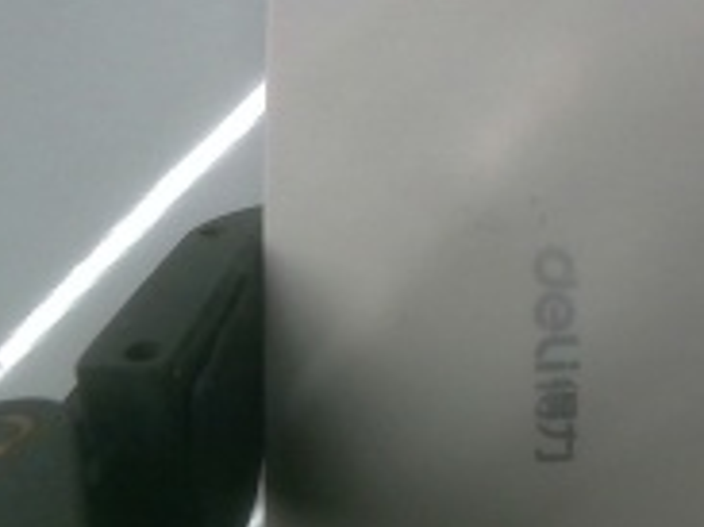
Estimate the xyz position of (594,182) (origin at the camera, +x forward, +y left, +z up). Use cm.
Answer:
(8.9, -2.7, 0.9)

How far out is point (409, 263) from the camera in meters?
0.090

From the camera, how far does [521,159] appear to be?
3.53 inches

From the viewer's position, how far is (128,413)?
0.238 ft

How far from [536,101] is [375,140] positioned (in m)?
0.018

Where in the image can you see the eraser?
(532, 136)

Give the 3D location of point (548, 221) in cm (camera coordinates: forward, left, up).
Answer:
(8.9, -2.2, 0.5)

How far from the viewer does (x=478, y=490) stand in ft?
0.294

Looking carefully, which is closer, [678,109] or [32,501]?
[32,501]

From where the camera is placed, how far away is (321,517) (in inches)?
3.62

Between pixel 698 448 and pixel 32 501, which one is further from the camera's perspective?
pixel 698 448

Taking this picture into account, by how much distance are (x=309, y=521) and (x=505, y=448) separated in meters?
0.022

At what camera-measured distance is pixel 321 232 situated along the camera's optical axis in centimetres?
9.2

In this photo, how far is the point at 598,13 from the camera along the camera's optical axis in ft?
0.295

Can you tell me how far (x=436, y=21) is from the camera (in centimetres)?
9.1

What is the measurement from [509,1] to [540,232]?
0.086ft

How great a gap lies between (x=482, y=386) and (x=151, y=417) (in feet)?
0.115
